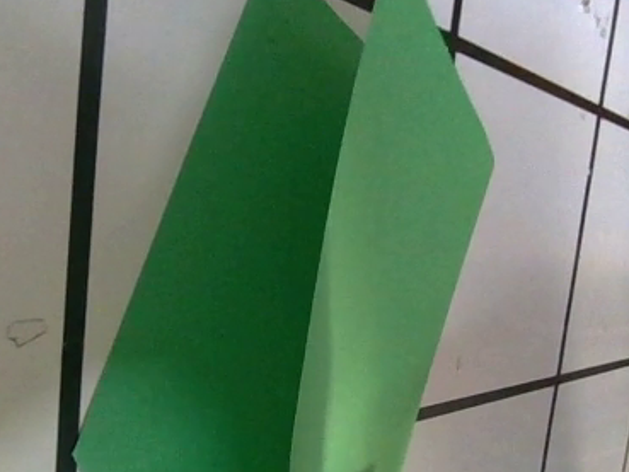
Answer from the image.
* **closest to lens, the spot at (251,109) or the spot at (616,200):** The spot at (251,109).
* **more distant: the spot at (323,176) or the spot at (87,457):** The spot at (323,176).
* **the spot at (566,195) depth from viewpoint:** 24.1 centimetres.
